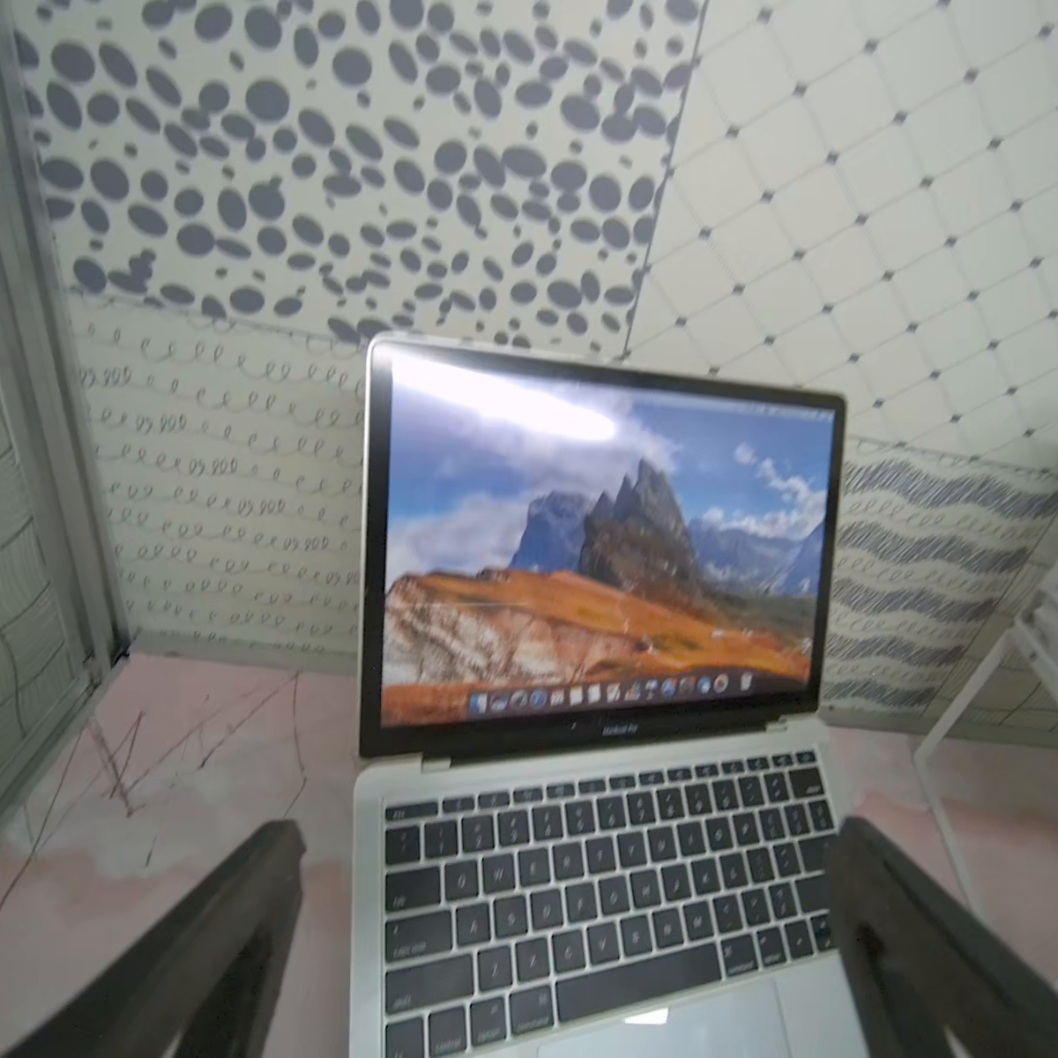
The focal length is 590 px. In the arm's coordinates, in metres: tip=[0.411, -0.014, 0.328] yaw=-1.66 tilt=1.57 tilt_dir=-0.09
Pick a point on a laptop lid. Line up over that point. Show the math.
Laptop lid: pixel (602, 512)
Spot straight below the gripper: below the image
Gap right in the image ≈ 0.031 m
Gap up in the image ≈ 0.243 m
Image right, in the arm's axes = (cos(yaw), sin(yaw)) = (cos(-1.66), sin(-1.66)) = (-0.089, -0.996)
Image up, in the arm's axes = (-sin(yaw), cos(yaw)) = (0.996, -0.089)
Move = gap right * image right + gap up * image up = 0.031 * (-0.089, -0.996) + 0.243 * (0.996, -0.089) = (0.239, -0.053) m
Target = tip + move = (0.411, -0.014) + (0.239, -0.053) = (0.650, -0.067) m
Length of the move = sqrt(0.239^2 + (-0.053)^2) = 0.245 m
Lined up before the move (within 0.02 m)? 0.245 >= 0.02, so no
